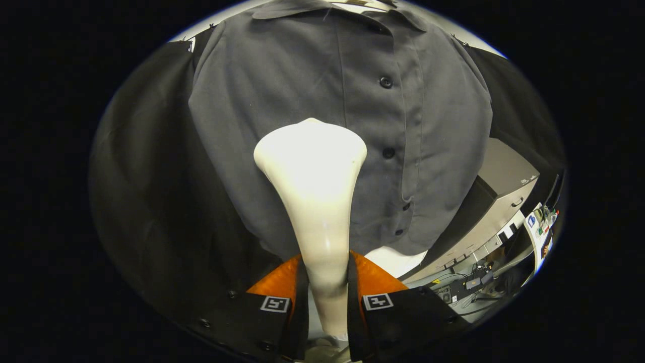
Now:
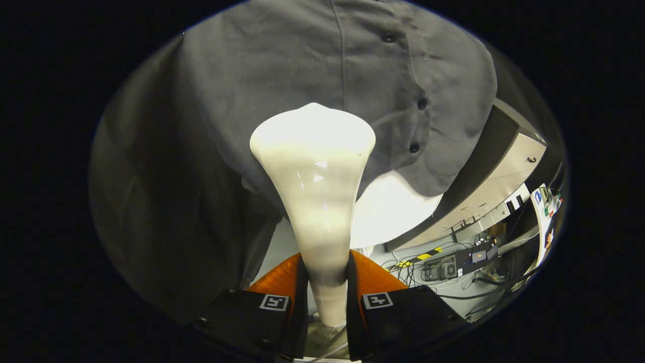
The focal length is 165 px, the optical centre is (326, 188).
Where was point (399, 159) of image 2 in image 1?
[387, 240]
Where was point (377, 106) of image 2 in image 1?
[371, 214]
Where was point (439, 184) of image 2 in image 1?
[423, 247]
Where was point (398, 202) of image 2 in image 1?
[387, 263]
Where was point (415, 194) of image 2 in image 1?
[402, 256]
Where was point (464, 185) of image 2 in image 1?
[448, 240]
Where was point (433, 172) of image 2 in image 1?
[416, 241]
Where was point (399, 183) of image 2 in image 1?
[389, 252]
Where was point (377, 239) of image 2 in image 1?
hidden
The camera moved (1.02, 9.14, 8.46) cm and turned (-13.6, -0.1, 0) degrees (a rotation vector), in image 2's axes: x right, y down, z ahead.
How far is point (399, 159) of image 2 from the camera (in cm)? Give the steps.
In image 1: (387, 240)
Lens distortion: too large to triangulate
Depth by eye ≈ 21.9 cm
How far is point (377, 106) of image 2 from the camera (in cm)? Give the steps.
In image 1: (371, 214)
Lens distortion: too large to triangulate
Depth by eye ≈ 15.5 cm
